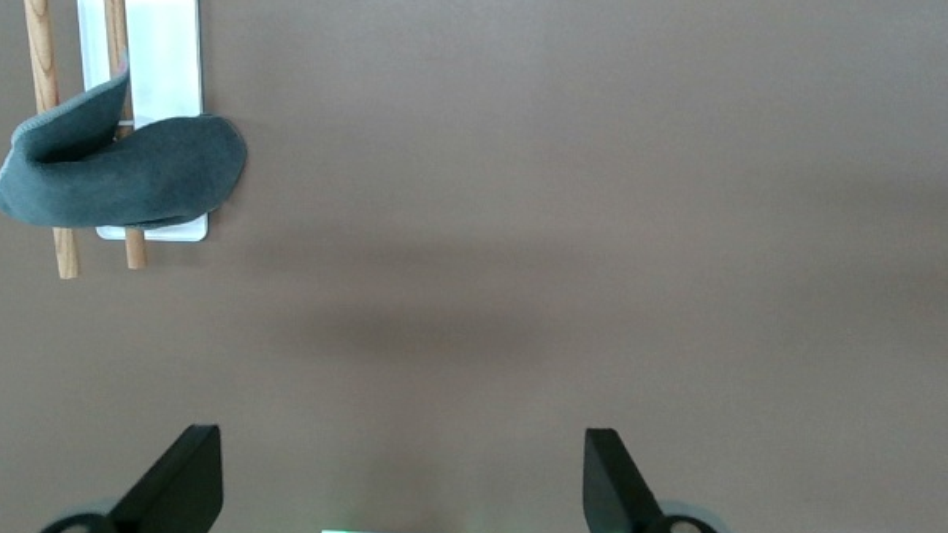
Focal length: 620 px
Q: I need to know whether the towel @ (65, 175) is less than 0.2m from the hand's fingertips. True or false?
A: False.
